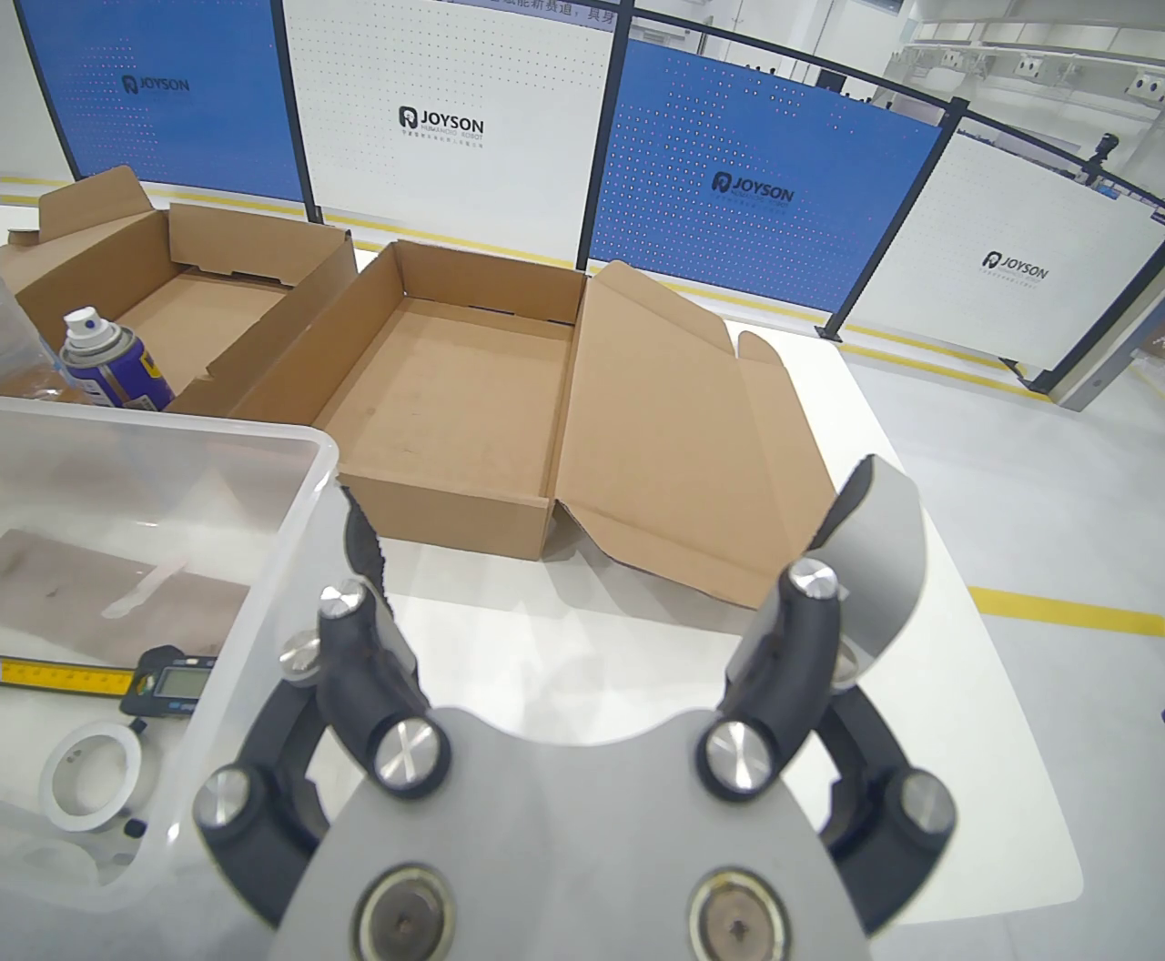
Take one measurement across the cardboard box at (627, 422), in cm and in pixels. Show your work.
Physical span ≈ 48.2 cm
Endpoints: (279, 356), (821, 460)
Apparent span = √((821 − 279)² + (460 − 356)²) = 552 px
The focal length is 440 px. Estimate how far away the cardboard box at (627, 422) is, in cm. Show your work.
Depth = focal length × physical span / apparent span = 440 × 48.2 / 552 = 38.4 cm
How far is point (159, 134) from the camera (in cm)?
204.3
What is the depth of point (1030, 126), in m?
1.983
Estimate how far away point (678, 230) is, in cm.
219.9
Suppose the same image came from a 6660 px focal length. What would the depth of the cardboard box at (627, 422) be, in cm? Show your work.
Depth = focal length × physical span / apparent span = 6660 × 48.2 / 552 = 581.5 cm
